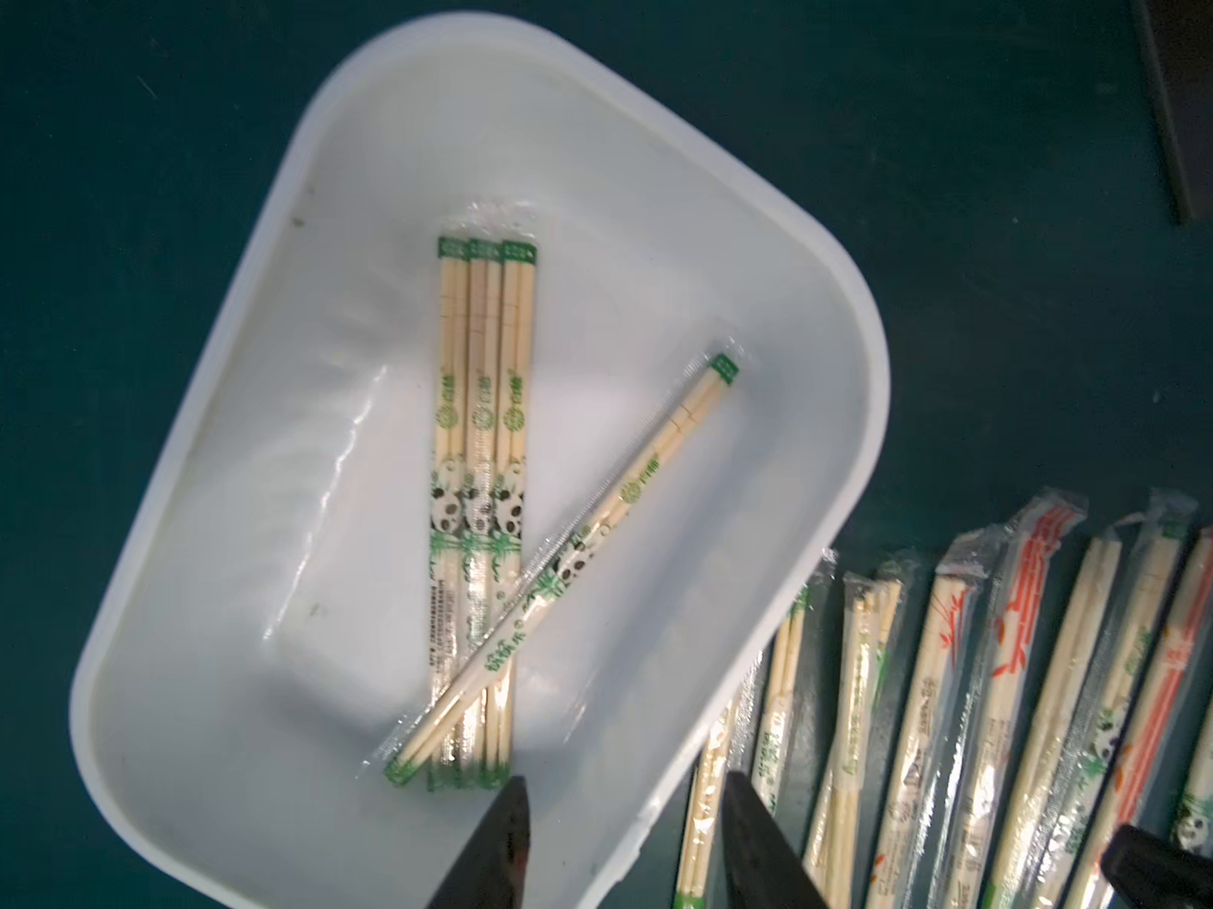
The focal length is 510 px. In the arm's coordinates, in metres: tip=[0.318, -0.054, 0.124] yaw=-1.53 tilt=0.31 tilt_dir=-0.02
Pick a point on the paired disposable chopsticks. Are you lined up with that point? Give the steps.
Paired disposable chopsticks: pixel (478, 473)
Where the gripper would land: (622, 564)
Offset right in the picture ≈ -0.055 m
Offset up in the picture ≈ 0.035 m
Picture right, in the arm's axes = (cos(yaw), sin(yaw)) = (cos(-1.53), sin(-1.53)) = (0.041, -0.999)
Picture up, in the arm's axes = (-sin(yaw), cos(yaw)) = (0.999, 0.041)
Move = offset right × picture right + offset up × picture up = -0.055 × (0.041, -0.999) + 0.035 × (0.999, 0.041) = (0.033, 0.056) m
Goal = tip + move = (0.318, -0.054) + (0.033, 0.056) = (0.351, 0.002) m
Length of the move = √(0.033² + 0.056²) = 0.065 m
Lined up (within 0.02 m)? 0.065 ≥ 0.02, so no
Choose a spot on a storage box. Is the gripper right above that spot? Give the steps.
Storage box: pixel (222, 551)
Where the gripper would land: (622, 564)
Offset right in the picture ≈ -0.142 m
Offset up in the picture ≈ 0.013 m
Picture right, in the arm's axes = (cos(yaw), sin(yaw)) = (cos(-1.53), sin(-1.53)) = (0.041, -0.999)
Picture up, in the arm's axes = (-sin(yaw), cos(yaw)) = (0.999, 0.041)
Move = offset right × picture right + offset up × picture up = -0.142 × (0.041, -0.999) + 0.013 × (0.999, 0.041) = (0.007, 0.142) m
Goal = tip + move = (0.318, -0.054) + (0.007, 0.142) = (0.325, 0.088) m
Length of the move = √(0.007² + 0.142²) = 0.142 m
Lined up (within 0.02 m)? 0.142 ≥ 0.02, so no
